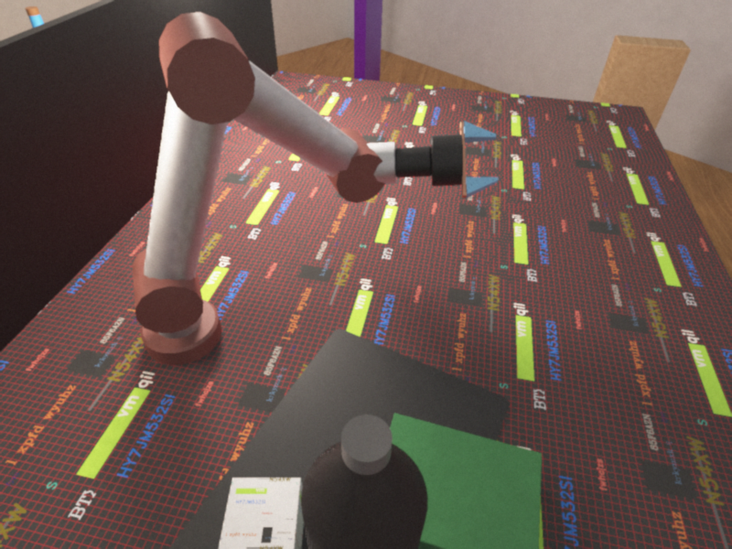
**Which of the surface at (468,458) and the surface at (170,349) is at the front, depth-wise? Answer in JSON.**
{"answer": "surface at (468,458)"}

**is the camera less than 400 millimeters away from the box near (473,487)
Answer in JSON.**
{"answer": false}

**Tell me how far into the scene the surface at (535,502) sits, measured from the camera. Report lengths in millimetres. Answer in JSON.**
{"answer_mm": 517}

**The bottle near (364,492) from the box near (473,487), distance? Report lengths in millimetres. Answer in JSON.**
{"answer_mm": 286}

